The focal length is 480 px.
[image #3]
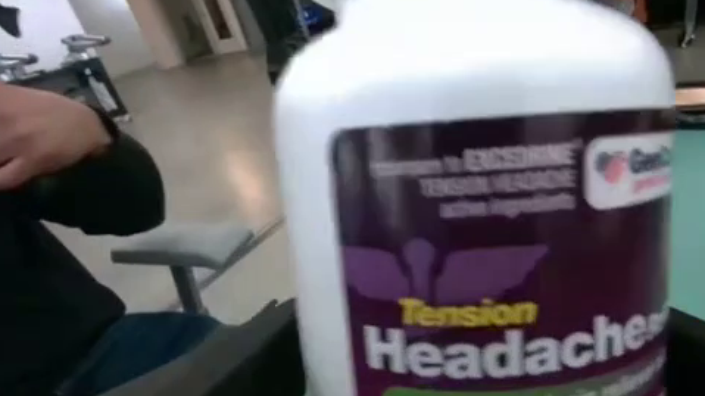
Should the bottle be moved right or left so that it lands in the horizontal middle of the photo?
left

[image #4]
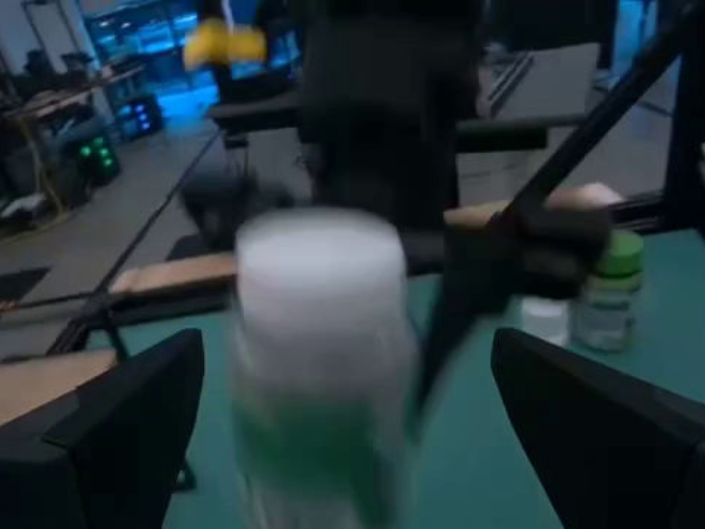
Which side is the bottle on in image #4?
right

